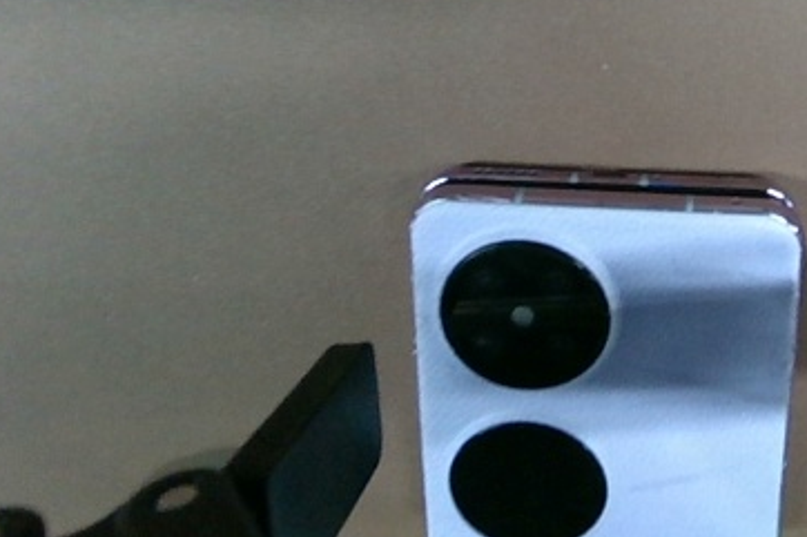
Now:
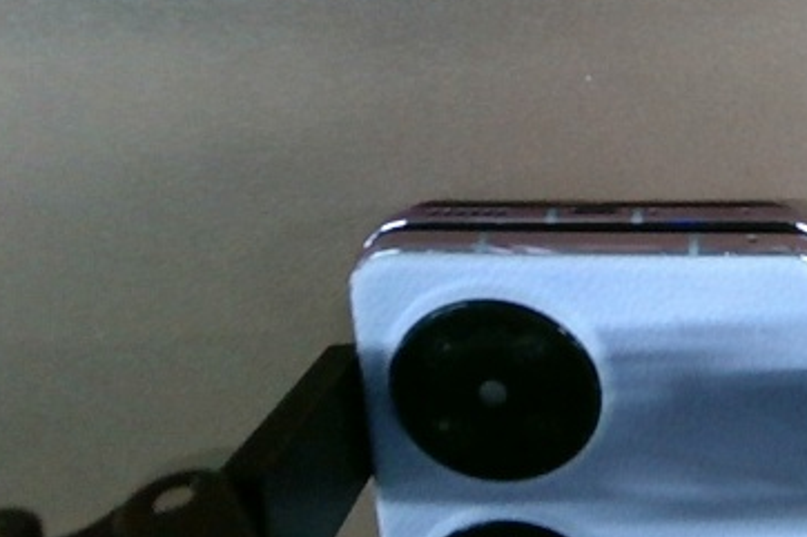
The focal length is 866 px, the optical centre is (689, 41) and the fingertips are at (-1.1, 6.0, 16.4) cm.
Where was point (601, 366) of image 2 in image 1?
[611, 297]
